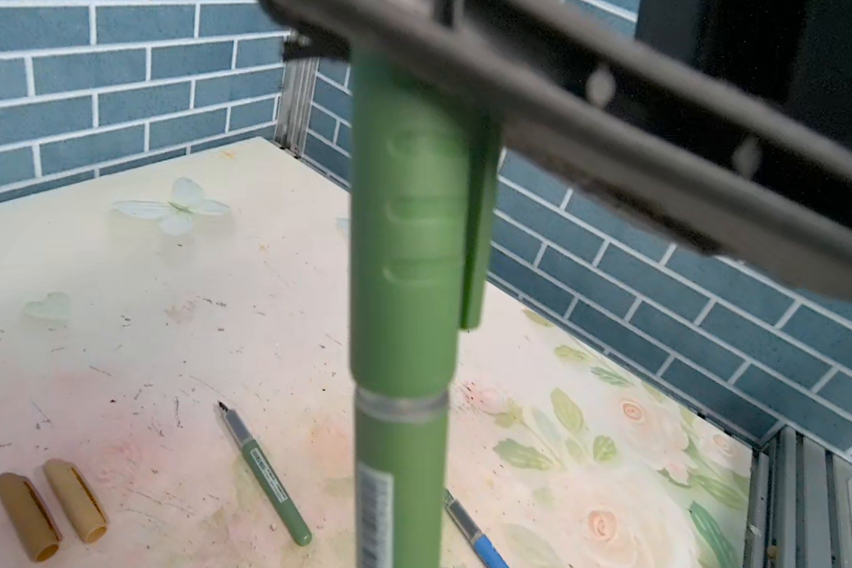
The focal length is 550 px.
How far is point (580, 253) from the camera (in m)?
0.676
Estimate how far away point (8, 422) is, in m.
0.372
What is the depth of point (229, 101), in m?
0.730
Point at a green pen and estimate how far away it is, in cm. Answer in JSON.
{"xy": [251, 451], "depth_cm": 39.5}
